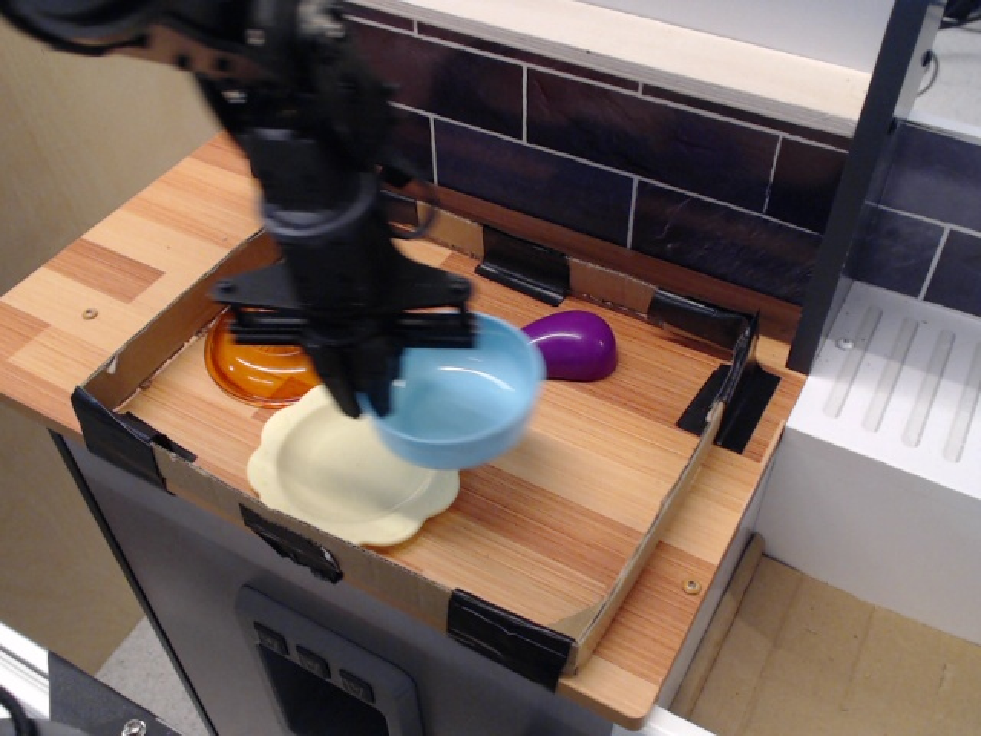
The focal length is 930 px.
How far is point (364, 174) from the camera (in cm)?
30.8
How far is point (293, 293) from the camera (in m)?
0.356
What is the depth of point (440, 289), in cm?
35.0
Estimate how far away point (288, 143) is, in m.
0.291
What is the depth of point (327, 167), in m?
0.297
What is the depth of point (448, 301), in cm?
34.6
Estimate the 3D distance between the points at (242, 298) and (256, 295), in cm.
0.5
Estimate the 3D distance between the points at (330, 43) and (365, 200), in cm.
5.8
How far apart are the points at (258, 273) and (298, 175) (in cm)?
7.5
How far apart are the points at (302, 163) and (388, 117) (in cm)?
3.9
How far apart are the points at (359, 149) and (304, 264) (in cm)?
5.3
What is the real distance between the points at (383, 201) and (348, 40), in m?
0.087
